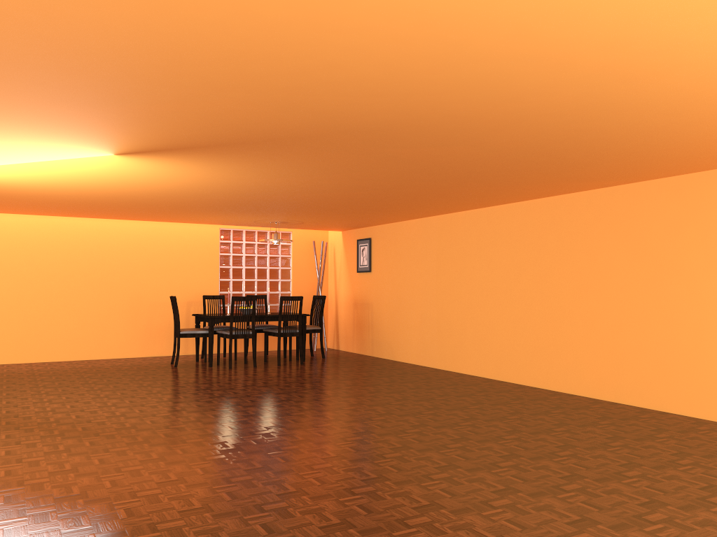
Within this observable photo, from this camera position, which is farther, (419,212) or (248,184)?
(419,212)

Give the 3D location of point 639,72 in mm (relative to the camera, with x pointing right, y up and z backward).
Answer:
(1059, 740, -2339)

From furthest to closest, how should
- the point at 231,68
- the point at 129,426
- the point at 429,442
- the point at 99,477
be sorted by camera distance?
1. the point at 129,426
2. the point at 429,442
3. the point at 99,477
4. the point at 231,68

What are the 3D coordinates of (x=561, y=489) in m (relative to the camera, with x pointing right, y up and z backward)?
(0.91, -0.99, -2.78)

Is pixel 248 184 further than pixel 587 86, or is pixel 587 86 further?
pixel 248 184

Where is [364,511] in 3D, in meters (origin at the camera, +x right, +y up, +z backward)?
(0.02, -0.98, -2.49)

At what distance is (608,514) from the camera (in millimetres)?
2462

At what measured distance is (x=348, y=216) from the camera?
7076 mm

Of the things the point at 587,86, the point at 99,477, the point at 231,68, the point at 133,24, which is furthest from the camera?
the point at 99,477

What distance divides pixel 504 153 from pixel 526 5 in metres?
2.00

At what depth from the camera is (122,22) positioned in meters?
1.91

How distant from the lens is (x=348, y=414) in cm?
439

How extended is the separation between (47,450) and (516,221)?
4.30m

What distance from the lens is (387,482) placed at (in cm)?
287

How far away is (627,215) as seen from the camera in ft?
15.9

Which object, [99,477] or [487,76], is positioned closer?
[487,76]

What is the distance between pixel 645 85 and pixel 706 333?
2466mm

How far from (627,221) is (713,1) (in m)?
3.27

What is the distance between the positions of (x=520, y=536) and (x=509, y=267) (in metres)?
3.93

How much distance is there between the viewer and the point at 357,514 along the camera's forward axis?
246 centimetres

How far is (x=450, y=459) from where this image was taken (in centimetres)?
326

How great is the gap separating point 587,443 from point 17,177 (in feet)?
14.3

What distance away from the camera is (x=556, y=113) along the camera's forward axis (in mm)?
2893
